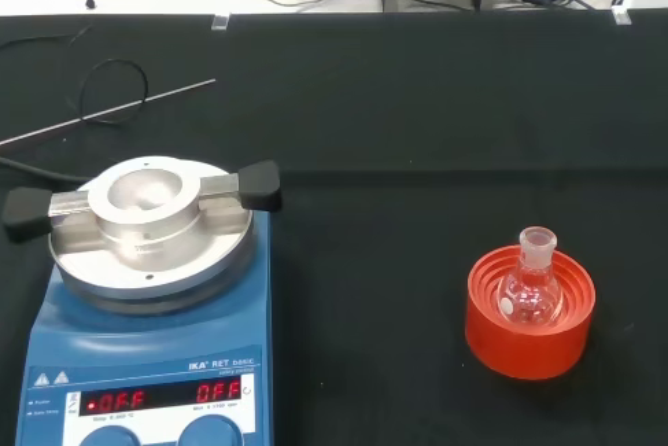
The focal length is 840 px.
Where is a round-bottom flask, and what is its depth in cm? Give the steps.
Pixel: (531, 290)
Edges: (530, 227), (530, 323)
Size in pixels = 323 − 227 = 96 px
Real size ≈ 7.1 cm
Distance = focal length × real size / size in pixels = 840 × 7.1 / 96 = 62.1 cm
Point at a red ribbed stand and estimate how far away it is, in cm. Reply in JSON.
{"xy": [528, 356], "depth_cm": 60.5}
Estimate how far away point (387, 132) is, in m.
0.859
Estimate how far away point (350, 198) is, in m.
0.778
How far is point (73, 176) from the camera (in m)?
0.797
